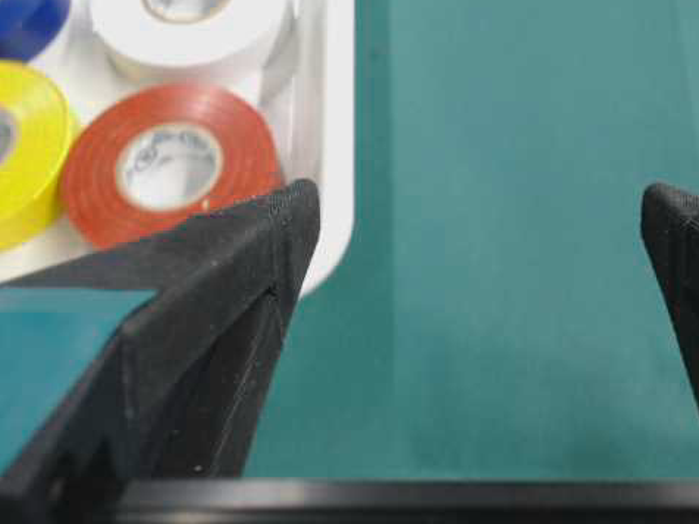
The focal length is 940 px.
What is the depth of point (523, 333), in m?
0.313
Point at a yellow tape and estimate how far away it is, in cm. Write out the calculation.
Position in the image: (38, 128)
Edges: (38, 74), (38, 232)
Size in the image = 232 - 74 = 158 px
Real size: about 6.0 cm
Distance = focal length * real size / size in the image = 940 * 6.0 / 158 = 35.7 cm
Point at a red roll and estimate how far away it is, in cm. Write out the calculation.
Position in the image: (179, 150)
Edges: (61, 193), (263, 120)
Size in the image = sqrt((263 - 61)^2 + (193 - 120)^2) = 215 px
Real size: about 7.3 cm
Distance = focal length * real size / size in the image = 940 * 7.3 / 215 = 31.9 cm
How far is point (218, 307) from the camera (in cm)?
12.0
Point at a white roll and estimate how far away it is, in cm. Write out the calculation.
Position in the image: (190, 6)
Edges: (90, 4), (286, 0)
Size in the image = sqrt((286 - 90)^2 + (4 - 0)^2) = 196 px
Real size: about 7.7 cm
Distance = focal length * real size / size in the image = 940 * 7.7 / 196 = 36.9 cm
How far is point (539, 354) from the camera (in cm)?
30.9
